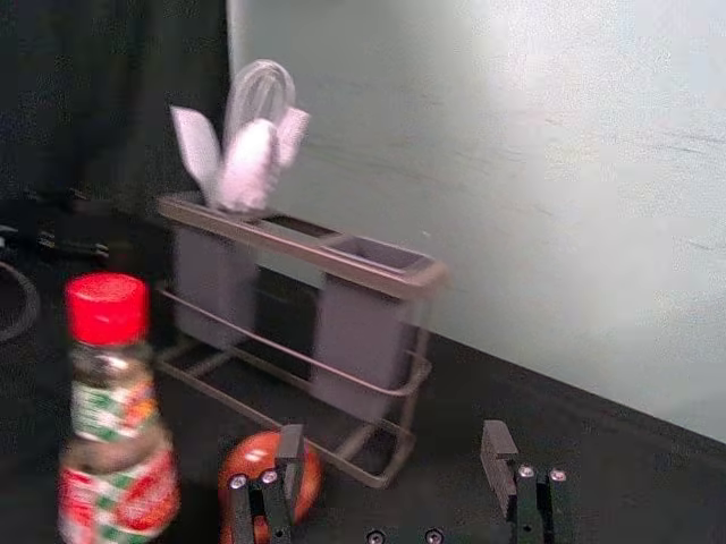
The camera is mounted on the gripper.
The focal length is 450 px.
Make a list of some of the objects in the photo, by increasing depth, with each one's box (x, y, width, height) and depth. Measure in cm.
seasoning bottle: [59, 273, 120, 271]; 22.4 cm
red tomato: [218, 432, 104, 112]; 29.3 cm
utensil holder rack: [158, 193, 290, 295]; 36.4 cm

